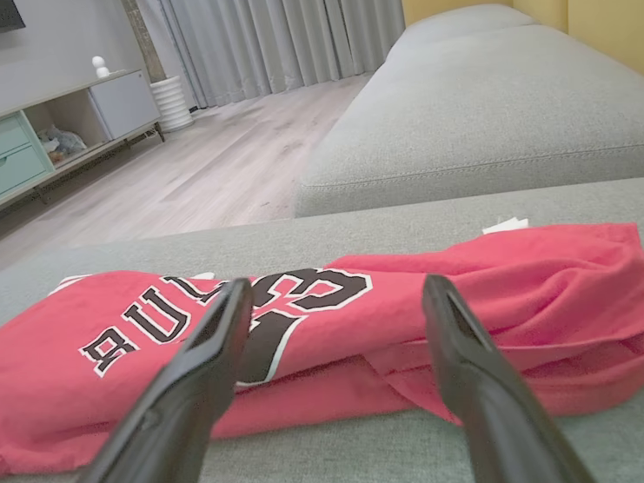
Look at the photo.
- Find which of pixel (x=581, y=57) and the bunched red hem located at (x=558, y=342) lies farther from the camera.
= pixel (x=581, y=57)
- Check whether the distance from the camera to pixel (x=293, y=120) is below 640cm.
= yep
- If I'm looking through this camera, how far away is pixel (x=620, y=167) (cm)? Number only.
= 49
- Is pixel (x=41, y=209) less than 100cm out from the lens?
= nope
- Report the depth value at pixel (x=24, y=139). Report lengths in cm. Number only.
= 210
